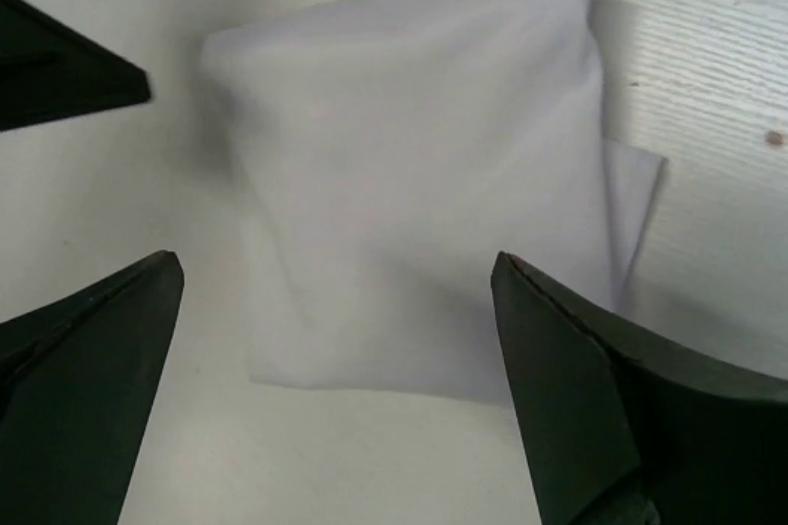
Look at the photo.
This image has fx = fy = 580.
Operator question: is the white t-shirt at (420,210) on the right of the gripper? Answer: yes
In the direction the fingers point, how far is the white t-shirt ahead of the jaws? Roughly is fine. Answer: 0.08 meters
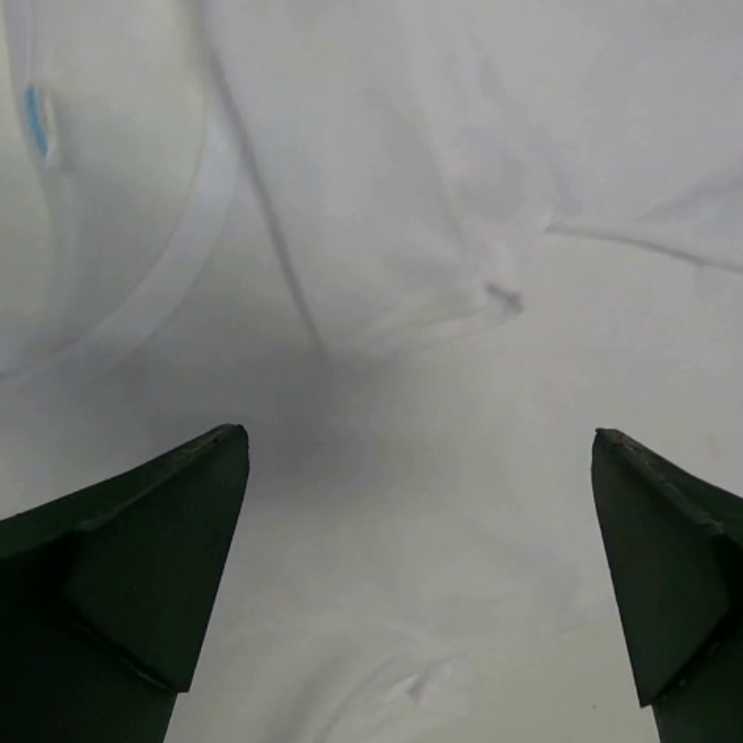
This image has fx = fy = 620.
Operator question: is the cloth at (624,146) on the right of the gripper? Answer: yes
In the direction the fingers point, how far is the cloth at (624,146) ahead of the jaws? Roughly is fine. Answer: 0.16 meters
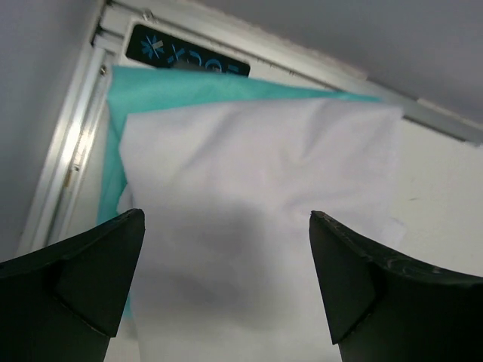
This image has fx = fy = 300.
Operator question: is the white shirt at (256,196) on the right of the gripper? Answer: yes
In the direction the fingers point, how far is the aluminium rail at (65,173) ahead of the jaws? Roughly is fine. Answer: 0.09 meters
